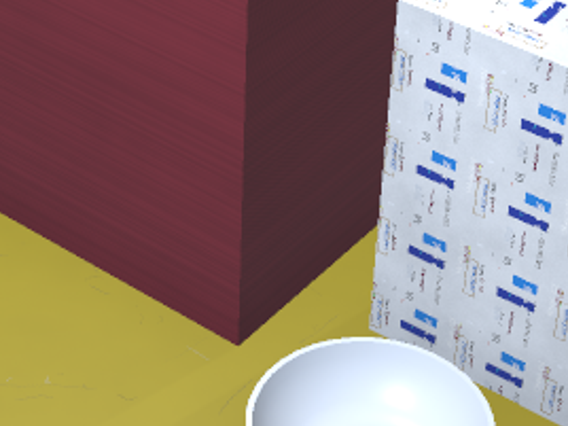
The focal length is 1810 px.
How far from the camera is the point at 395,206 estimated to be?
0.882m

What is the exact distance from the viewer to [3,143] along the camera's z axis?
967 mm

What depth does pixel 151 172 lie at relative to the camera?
899 millimetres

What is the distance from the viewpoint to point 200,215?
892mm

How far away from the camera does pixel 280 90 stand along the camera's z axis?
85.2cm
